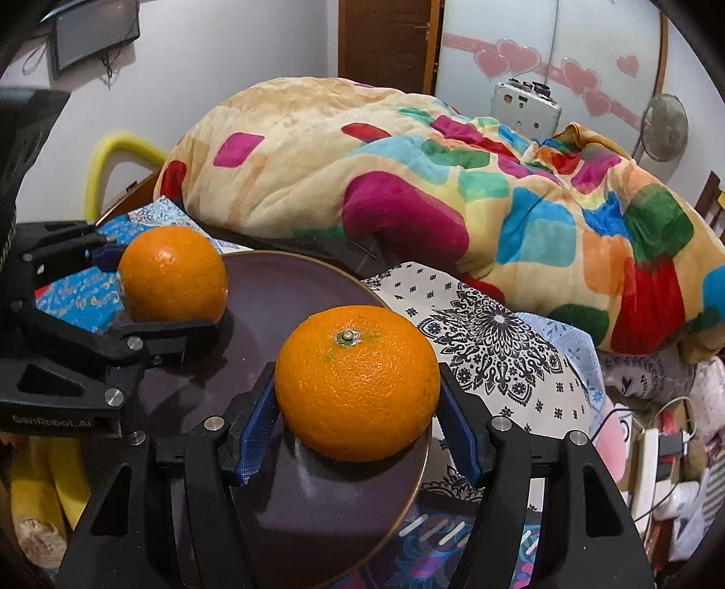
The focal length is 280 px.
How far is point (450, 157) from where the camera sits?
1.399 feet

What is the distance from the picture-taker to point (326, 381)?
0.275 feet

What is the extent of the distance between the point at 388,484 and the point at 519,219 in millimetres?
360

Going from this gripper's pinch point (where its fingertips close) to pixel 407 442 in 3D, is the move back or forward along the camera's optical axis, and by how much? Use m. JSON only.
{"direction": "back", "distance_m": 0.043}

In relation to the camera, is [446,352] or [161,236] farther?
[446,352]

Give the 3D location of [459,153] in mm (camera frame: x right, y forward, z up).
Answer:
(194, 442, 271)

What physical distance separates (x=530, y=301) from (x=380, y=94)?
2.264 feet

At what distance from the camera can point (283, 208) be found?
344 millimetres

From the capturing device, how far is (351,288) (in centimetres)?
16.2

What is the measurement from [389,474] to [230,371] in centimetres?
9.7

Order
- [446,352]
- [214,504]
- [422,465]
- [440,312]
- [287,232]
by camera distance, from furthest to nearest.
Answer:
1. [287,232]
2. [440,312]
3. [446,352]
4. [422,465]
5. [214,504]

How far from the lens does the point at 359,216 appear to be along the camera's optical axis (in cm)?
30.5

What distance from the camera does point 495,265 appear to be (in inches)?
12.68

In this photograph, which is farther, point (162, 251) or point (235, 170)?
point (235, 170)

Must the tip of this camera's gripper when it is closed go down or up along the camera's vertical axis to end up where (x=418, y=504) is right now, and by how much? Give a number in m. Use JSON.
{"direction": "down", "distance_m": 0.053}

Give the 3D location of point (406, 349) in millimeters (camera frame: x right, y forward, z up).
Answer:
(17, 91, -16)

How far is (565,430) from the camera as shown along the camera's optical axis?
112 millimetres

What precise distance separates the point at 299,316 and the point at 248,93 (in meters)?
0.644

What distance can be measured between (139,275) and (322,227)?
0.832 feet

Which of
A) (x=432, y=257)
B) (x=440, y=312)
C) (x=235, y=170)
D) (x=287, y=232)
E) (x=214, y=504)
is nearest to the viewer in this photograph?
(x=214, y=504)

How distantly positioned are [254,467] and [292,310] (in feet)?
0.338

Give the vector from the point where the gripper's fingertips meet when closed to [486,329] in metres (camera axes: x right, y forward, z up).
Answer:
(0.077, 0.024, 0.019)

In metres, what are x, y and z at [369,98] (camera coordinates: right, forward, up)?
(0.041, 0.619, 0.548)

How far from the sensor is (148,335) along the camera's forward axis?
9.1cm

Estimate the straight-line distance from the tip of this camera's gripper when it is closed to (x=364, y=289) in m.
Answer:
0.053

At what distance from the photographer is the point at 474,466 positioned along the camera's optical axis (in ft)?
0.197

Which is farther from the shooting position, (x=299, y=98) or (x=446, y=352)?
(x=299, y=98)
